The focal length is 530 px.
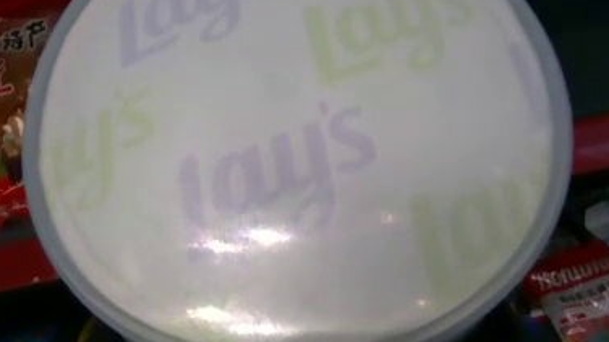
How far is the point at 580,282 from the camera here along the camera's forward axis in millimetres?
735

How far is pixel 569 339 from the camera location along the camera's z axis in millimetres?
704

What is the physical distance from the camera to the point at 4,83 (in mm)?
470

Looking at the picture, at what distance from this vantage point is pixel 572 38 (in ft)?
1.666

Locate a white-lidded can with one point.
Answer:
(290,146)

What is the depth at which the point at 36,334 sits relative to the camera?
0.849 meters

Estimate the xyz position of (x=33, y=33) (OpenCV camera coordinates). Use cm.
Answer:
(-26.3, -13.4, 49.3)

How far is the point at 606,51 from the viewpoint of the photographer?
0.484 meters

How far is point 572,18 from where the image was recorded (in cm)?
53.8

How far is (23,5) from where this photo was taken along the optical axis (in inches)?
20.05
